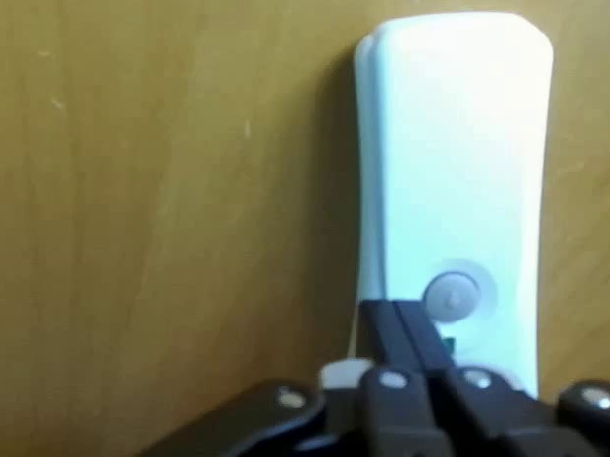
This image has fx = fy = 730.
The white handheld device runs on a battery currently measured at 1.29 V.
How far is the round grey button at [452, 293] from where the picture was taken? Use centimeters.
Answer:
19.1
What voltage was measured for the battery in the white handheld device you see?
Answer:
1.29 V
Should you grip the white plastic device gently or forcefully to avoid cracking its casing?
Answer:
Gently
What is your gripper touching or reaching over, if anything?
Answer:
The lower end of a white remote-like device
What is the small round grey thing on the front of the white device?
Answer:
A button
